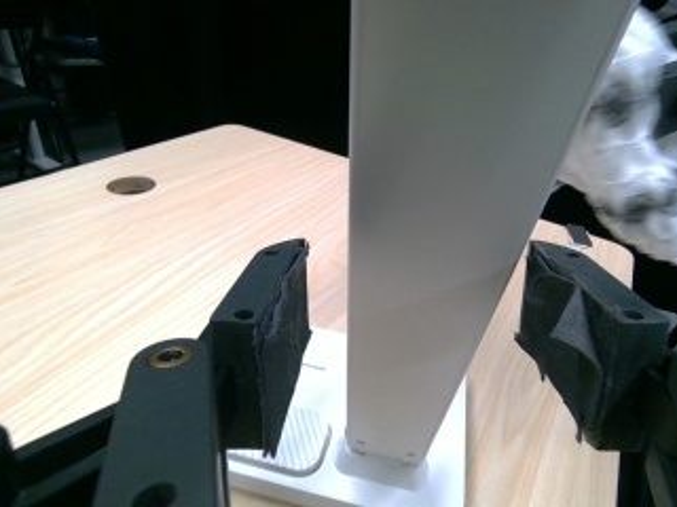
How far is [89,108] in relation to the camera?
234.4 cm

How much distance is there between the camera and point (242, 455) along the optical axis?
0.773ft

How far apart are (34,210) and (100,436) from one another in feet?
1.583

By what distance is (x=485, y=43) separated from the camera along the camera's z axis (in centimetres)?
6.5

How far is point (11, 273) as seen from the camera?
1.253 ft

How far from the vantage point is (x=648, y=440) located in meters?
0.068

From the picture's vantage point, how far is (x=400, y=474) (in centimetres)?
23.1

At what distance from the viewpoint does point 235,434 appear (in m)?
0.079

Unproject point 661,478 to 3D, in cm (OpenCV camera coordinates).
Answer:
(4.5, 3.2, 6.0)

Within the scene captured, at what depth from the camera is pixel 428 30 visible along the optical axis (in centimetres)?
6.5

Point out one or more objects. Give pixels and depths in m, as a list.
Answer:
- lamp post [438,212]: 0.091 m

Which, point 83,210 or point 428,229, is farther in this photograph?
point 83,210

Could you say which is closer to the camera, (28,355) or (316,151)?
(28,355)

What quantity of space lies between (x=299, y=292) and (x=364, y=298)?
35mm

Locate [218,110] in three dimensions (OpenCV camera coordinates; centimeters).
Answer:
(-38.5, -46.6, 153.4)

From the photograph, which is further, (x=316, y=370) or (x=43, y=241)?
(x=43, y=241)

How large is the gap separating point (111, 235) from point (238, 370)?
41.4 centimetres

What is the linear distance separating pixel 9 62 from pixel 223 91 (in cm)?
73.3
